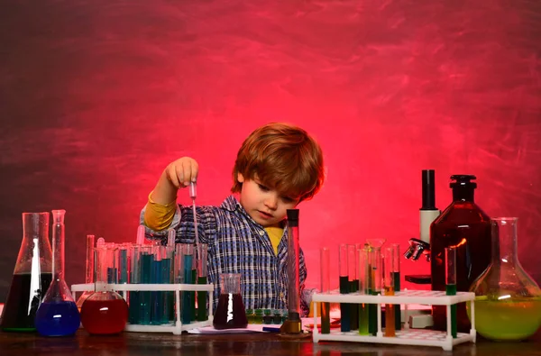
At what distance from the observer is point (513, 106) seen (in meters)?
2.99

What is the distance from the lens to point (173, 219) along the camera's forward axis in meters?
1.93

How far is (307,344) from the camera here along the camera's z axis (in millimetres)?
1279

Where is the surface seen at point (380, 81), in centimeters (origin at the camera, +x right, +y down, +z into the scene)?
(43, -38, 301)

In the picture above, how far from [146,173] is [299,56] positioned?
75 cm

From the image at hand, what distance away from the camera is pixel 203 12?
3037mm

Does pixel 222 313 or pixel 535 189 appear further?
pixel 535 189

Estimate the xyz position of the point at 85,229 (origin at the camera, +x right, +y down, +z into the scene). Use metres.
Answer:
(-0.71, 0.20, 2.96)

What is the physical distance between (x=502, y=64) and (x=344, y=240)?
3.01ft

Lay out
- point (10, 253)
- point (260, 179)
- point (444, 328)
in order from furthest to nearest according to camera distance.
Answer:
1. point (10, 253)
2. point (260, 179)
3. point (444, 328)

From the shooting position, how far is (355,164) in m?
3.01

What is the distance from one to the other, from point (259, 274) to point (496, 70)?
1.42 meters

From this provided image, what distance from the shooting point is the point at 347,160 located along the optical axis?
301 cm

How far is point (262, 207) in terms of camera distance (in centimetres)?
208

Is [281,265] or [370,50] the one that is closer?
[281,265]

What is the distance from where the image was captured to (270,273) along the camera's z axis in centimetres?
216

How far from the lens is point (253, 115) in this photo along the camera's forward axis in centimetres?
301

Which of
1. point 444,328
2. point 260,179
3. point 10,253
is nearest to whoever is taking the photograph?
point 444,328

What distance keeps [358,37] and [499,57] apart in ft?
1.82

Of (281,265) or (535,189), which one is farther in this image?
(535,189)

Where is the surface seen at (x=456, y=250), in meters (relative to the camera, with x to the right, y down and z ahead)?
(0.34, 0.13, 1.42)

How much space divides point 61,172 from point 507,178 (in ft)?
5.64

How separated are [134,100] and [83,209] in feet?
1.53
